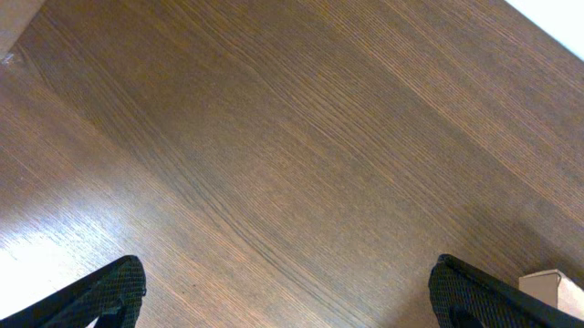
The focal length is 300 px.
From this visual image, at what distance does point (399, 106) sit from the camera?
1.155 ft

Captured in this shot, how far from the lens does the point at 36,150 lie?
0.371 meters

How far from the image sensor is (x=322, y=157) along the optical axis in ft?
1.169

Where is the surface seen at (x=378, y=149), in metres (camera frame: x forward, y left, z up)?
(0.354, -0.101, 0.018)

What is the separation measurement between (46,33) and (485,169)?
566mm

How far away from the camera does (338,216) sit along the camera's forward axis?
35.6cm

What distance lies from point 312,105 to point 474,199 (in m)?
0.224

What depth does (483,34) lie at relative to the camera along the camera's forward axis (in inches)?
13.65

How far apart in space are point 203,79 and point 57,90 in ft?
0.616

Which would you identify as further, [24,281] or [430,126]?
[24,281]

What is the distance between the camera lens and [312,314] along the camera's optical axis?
14.14 inches

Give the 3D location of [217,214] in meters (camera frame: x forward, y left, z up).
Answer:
(0.362, 0.093, -0.060)

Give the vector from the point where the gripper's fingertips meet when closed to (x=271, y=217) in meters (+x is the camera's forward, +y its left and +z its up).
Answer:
(0.264, 0.026, -0.030)

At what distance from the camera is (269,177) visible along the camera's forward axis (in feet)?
1.178

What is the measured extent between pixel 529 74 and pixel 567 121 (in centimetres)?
7.1

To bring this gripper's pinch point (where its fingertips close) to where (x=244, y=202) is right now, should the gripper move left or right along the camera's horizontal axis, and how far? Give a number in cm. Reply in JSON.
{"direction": "left", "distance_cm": 5.9}

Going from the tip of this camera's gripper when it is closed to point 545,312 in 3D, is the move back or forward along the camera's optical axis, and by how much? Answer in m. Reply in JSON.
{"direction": "back", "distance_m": 0.037}

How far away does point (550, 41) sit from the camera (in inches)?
13.52

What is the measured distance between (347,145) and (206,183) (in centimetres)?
17.7

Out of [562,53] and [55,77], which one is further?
[55,77]

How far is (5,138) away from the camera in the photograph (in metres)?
0.372

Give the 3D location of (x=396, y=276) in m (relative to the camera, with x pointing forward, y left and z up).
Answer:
(0.355, -0.124, -0.134)

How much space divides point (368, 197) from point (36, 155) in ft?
1.370

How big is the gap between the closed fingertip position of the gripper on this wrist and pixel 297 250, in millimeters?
273
